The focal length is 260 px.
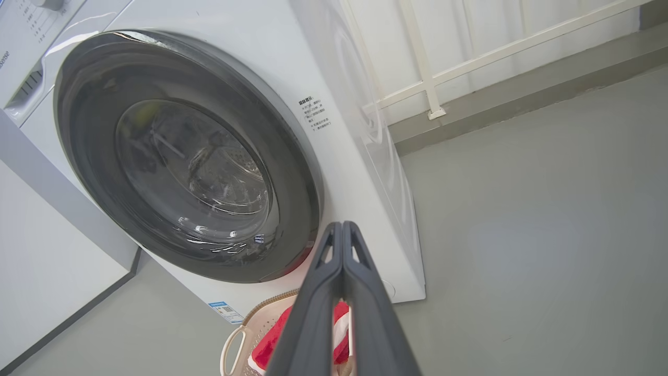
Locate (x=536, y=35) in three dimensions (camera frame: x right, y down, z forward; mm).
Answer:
(717, -541, 864)

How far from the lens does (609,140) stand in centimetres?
66.1

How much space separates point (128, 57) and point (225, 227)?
33.5cm

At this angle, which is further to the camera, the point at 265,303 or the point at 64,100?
the point at 265,303

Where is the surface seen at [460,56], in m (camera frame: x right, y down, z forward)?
(0.480, -0.503, 0.955)

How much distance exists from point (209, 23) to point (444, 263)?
0.631 metres

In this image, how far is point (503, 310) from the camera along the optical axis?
1.490ft

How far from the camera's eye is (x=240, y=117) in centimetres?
32.2

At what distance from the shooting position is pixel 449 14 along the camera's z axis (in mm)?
892

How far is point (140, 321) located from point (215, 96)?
1.171 metres

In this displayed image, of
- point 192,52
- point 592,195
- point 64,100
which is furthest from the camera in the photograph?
point 592,195

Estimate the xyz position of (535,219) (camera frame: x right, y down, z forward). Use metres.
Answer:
(0.468, 0.072, 0.579)

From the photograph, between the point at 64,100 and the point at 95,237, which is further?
the point at 95,237

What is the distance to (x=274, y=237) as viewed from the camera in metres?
0.448

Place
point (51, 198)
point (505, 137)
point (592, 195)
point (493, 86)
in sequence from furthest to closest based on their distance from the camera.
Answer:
point (51, 198), point (493, 86), point (505, 137), point (592, 195)

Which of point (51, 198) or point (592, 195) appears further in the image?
point (51, 198)

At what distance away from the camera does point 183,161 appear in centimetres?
45.2

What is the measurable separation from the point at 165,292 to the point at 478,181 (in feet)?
4.396

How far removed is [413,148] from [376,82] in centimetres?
31.0

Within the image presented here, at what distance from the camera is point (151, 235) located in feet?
1.690

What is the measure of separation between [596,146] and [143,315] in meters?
1.704

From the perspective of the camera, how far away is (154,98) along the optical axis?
351 mm

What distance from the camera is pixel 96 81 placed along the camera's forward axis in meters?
0.329
